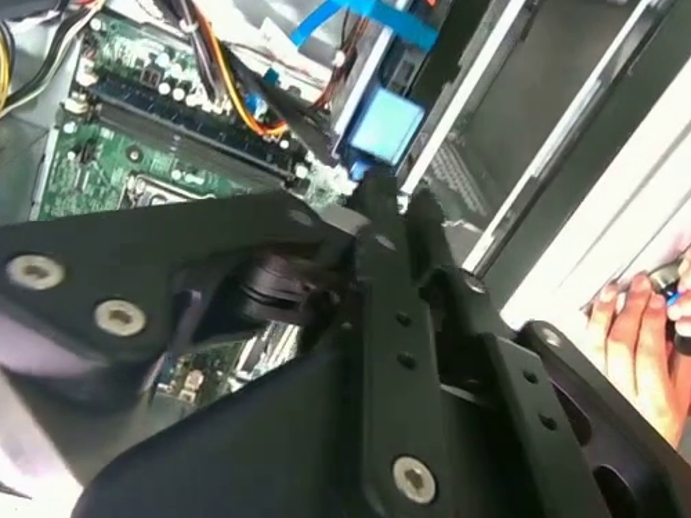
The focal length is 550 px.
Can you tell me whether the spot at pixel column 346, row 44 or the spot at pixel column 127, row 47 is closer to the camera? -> spot at pixel column 346, row 44
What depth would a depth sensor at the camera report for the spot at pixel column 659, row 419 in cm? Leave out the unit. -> 46.8
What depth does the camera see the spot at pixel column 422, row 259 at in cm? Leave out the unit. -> 14.2
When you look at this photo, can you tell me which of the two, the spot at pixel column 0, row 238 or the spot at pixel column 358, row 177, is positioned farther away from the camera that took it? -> spot at pixel column 358, row 177
